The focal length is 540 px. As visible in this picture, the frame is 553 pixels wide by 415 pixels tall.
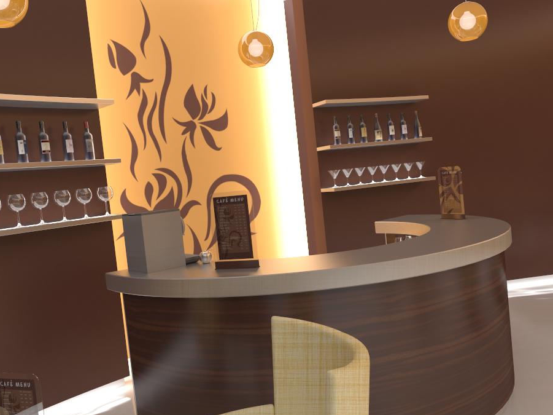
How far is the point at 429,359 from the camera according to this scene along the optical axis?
111 inches

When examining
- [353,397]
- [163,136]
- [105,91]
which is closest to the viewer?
[353,397]

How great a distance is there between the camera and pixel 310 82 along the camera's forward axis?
5541mm

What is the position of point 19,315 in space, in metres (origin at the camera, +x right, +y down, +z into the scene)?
(-1.77, 0.74, 3.77)

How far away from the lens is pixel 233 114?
5896 mm

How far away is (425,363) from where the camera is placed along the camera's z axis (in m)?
2.81

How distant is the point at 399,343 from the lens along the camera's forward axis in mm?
2754

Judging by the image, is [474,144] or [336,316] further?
[474,144]

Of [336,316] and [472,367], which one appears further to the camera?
[472,367]

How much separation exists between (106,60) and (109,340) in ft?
8.45

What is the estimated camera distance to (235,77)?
19.4 ft

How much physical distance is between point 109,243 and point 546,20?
5.45 metres

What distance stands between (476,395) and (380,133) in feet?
10.7

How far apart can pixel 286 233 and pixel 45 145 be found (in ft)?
10.2

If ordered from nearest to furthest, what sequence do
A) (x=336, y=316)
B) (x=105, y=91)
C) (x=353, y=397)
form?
(x=353, y=397) → (x=336, y=316) → (x=105, y=91)

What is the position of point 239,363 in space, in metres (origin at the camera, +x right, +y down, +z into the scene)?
(-0.19, 0.79, 2.76)

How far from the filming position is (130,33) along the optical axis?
5253mm

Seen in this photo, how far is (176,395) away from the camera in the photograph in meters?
2.95

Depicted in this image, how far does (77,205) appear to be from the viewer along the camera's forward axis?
13.6 feet

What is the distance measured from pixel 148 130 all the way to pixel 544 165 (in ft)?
14.8

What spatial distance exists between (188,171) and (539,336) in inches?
142

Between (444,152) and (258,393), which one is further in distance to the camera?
(444,152)

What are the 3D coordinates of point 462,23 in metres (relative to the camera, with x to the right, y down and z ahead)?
(1.43, -1.42, 4.18)
